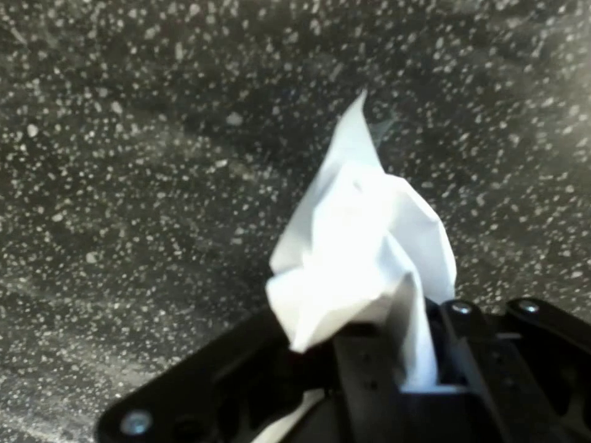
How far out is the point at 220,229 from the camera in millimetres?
167

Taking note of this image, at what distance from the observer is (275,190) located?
0.521 ft

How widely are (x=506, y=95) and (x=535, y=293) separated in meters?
0.075

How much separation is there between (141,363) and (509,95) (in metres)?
0.128

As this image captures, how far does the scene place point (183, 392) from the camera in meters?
0.094

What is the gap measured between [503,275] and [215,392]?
0.387 ft

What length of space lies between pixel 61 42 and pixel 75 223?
65mm

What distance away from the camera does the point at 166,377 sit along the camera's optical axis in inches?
3.86

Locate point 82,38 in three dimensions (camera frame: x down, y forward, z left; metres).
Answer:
(-0.057, 0.139, 0.067)

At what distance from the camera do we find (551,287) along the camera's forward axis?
16.8cm

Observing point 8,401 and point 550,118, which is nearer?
point 550,118

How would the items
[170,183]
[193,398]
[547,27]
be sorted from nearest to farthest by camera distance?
1. [193,398]
2. [547,27]
3. [170,183]

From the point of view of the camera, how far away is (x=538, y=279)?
0.547 feet

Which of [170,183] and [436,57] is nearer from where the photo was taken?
[436,57]

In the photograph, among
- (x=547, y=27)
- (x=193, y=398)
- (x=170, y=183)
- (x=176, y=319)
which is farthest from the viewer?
(x=176, y=319)

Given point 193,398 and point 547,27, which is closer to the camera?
point 193,398

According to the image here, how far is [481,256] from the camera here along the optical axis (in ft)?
0.540

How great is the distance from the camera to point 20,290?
0.607 ft

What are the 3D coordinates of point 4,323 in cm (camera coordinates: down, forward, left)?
(4.5, 19.4, 12.9)

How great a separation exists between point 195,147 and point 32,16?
0.063 metres

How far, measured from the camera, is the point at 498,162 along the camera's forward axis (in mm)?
149

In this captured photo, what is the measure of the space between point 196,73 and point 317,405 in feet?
0.348

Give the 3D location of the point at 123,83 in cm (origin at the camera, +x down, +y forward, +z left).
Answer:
(-4.5, 14.5, 5.6)
